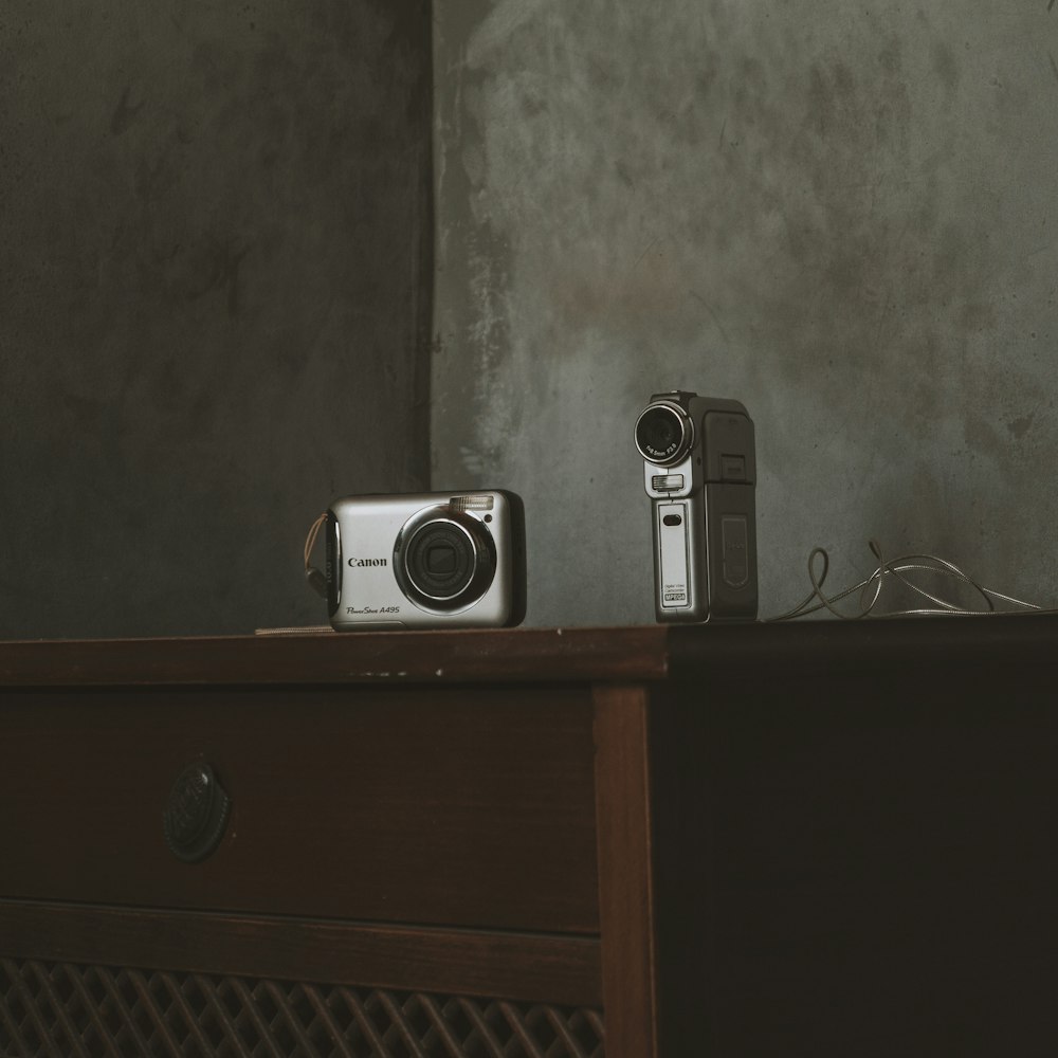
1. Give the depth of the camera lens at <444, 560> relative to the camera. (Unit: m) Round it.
Around 1.0m
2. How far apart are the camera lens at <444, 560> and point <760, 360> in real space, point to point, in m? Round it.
Around 0.4m
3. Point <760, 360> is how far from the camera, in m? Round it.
Around 1.3m
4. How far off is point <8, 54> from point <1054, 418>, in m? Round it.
Around 0.6m
